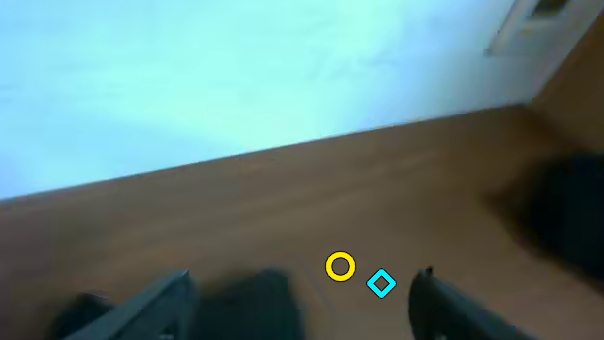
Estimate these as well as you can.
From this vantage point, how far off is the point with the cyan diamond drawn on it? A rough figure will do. 15 in.
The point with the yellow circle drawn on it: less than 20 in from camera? yes
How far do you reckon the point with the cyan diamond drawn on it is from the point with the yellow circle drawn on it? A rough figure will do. About 2 in, straight-line.
